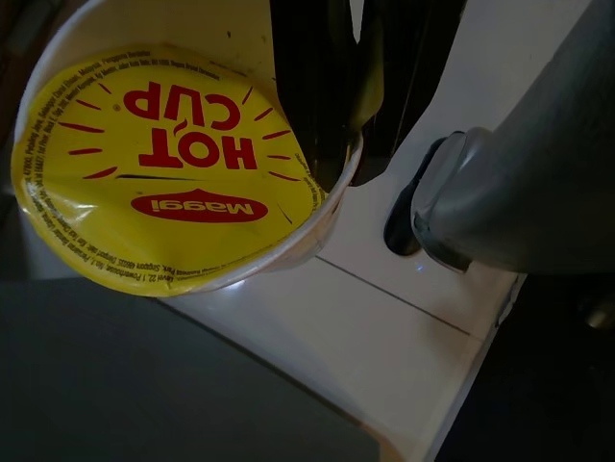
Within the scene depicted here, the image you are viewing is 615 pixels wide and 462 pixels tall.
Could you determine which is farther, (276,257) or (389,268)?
(389,268)

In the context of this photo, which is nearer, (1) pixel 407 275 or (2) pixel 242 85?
(2) pixel 242 85

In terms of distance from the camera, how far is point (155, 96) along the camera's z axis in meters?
0.119

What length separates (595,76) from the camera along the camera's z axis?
0.365 feet

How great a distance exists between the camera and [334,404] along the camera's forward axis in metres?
0.623

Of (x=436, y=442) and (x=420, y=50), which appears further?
(x=436, y=442)

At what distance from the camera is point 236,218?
11.5cm

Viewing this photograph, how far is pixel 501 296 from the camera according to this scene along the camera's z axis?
1.981 feet

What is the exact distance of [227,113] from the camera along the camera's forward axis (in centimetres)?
13.2

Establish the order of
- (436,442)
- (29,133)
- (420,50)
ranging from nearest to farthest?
(420,50) → (29,133) → (436,442)

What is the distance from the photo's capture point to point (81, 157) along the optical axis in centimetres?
10.5

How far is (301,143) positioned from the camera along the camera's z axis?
0.283 feet

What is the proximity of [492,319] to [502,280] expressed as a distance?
63mm

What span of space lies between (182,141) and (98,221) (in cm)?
3.9

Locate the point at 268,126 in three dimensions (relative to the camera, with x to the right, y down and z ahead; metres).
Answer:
(-0.014, -0.039, 0.136)

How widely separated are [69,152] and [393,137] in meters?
0.087

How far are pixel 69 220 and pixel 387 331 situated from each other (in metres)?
0.597

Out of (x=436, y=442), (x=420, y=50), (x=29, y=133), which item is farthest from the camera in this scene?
(x=436, y=442)

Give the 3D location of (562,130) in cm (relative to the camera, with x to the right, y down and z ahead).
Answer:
(8.6, -3.6, 12.8)

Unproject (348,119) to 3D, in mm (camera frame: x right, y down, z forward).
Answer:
(8, -24, 78)

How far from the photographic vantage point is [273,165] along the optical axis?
0.132 meters

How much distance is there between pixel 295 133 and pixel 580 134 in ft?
0.323

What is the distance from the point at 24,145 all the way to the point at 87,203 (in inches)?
0.88
